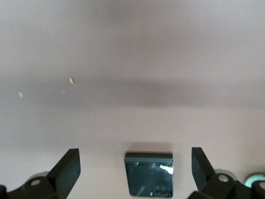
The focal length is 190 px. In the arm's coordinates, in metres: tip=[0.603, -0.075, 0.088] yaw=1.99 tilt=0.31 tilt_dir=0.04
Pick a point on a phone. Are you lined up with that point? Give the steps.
Phone: at (149, 174)
Where the gripper would land: (147, 99)
Error right in the picture ≈ 0.003 m
Error up in the picture ≈ -0.122 m
Picture right, in the arm's axes = (cos(yaw), sin(yaw)) = (cos(1.99), sin(1.99)) = (-0.407, 0.913)
Picture up, in the arm's axes = (-sin(yaw), cos(yaw)) = (-0.913, -0.407)
Move = error right × picture right + error up × picture up = 0.003 × (-0.407, 0.913) + (-0.122) × (-0.913, -0.407) = (0.110, 0.052) m
Target = tip + move = (0.603, -0.075) + (0.110, 0.052) = (0.713, -0.023) m
Distance to move = √(0.110² + 0.052²) = 0.122 m
Lined up (within 0.02 m)? 0.122 ≥ 0.02, so no
